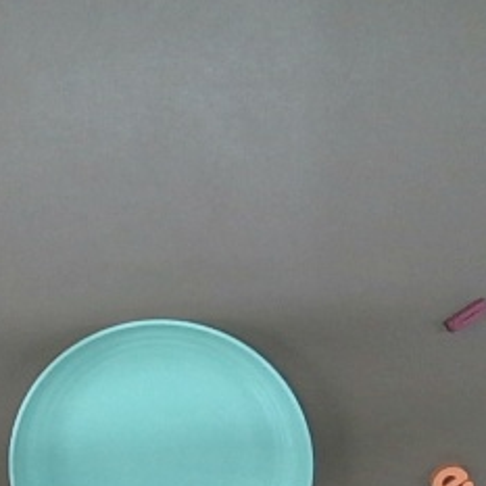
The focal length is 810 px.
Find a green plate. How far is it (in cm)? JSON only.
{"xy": [159, 443], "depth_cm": 54.5}
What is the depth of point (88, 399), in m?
0.541
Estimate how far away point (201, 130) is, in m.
0.512
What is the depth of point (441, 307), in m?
0.522
